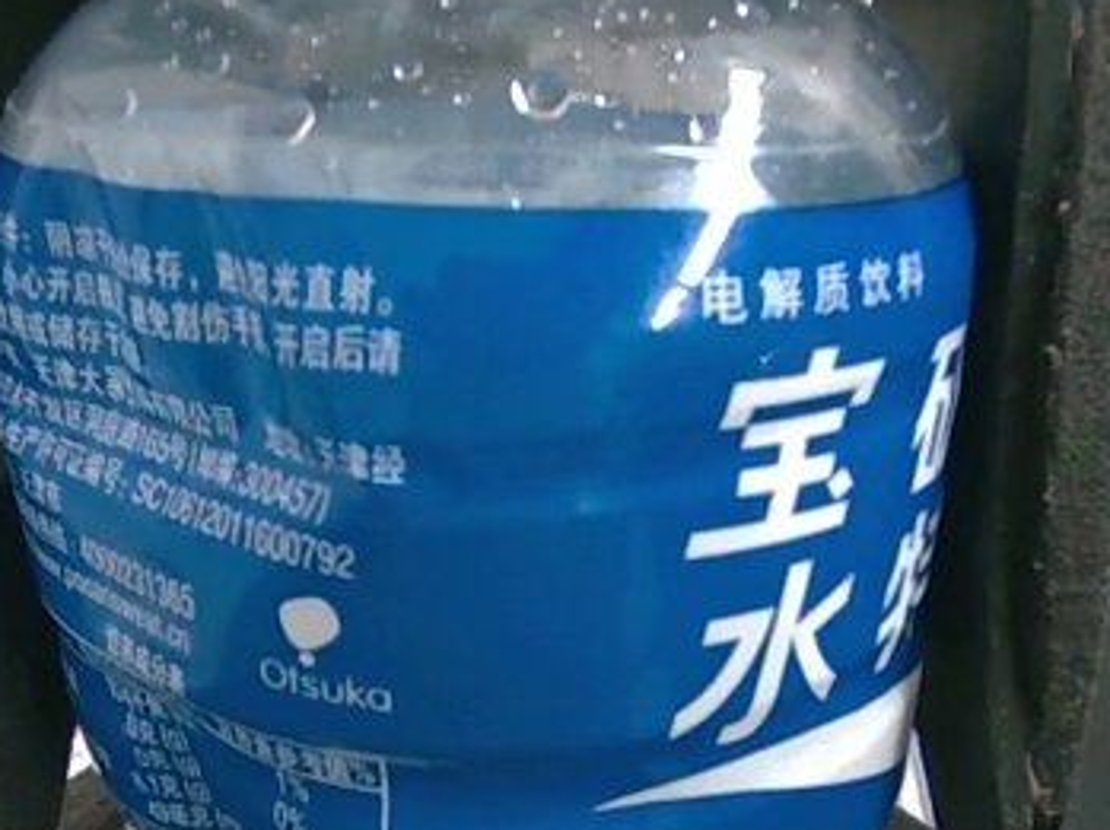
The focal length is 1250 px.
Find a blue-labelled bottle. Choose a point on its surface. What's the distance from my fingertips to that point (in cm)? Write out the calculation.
Where the fingertips would meet: at (472, 757), depth ≈ 14.9 cm
Blue-labelled bottle: at (478, 255), depth ≈ 5.8 cm
Ahead = object depth - fingertip depth = 5.8 - 14.9 = -9.1 cm
Right of the fingertips ≈ 0.0 cm
Down from the fingertips ≈ -3.5 cm
Straight-line distance = √(ahead² + right² + down²) = √((-9.1)² + 0.0² + (-3.5)²) = 9.7 cm
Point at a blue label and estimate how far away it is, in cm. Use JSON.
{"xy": [485, 548], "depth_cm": 6.2}
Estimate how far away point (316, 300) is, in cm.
5.9
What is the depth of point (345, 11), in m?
0.064
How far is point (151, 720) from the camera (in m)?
0.075
